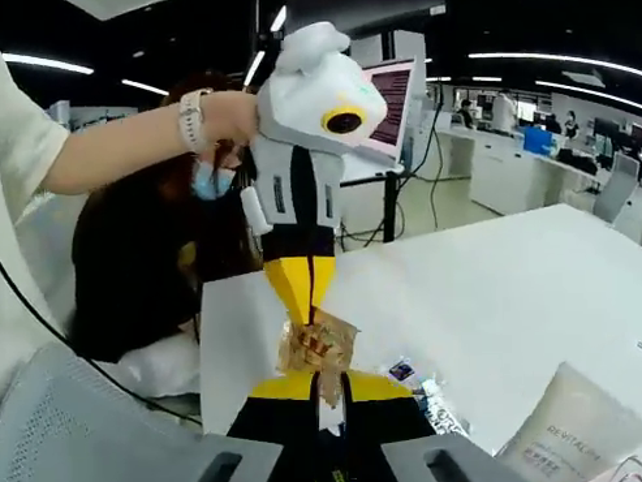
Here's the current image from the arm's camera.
Q: Estimate how far the point at x=498, y=65 lies from the gold-brown foil sachet at x=317, y=343 in the physical scene. I need it in cm.
A: 579.3 cm
Q: Out of the point at x=556, y=310 and the gold-brown foil sachet at x=317, y=343, which one is the farther away?
A: the point at x=556, y=310
Q: which is nearer, the point at x=488, y=70 or the point at x=464, y=431
A: the point at x=464, y=431
Q: Compare the point at x=280, y=124 with the point at x=371, y=210: which one is closer to the camera?
A: the point at x=280, y=124
Q: what is distance of the point at x=498, y=65 to the camera
I need it in cm.
A: 356.4 cm
Q: Give me the depth of the point at x=559, y=291. I need it in cm.
A: 34.1 cm
Q: What is the distance between the point at x=556, y=310 and the point at x=280, y=124, measured point to point? I need it in cm.
A: 45.6 cm
